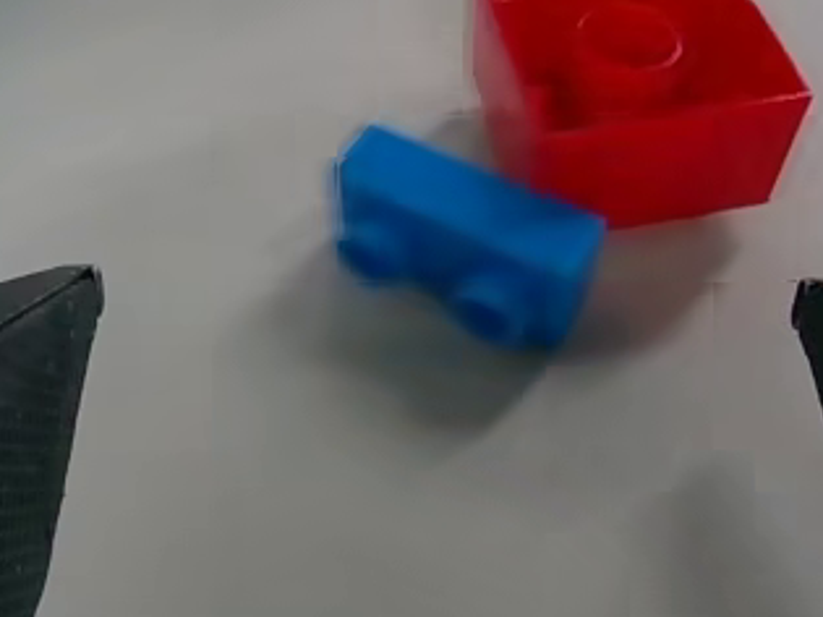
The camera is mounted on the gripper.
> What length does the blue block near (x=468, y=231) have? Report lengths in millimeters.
The physical length of the blue block near (x=468, y=231) comes to roughly 32 millimeters.
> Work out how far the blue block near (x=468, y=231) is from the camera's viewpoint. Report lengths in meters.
From where the picture was taken, the blue block near (x=468, y=231) is about 0.119 meters away.
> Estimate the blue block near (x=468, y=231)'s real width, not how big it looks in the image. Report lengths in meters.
The blue block near (x=468, y=231) measures 0.017 meters across.
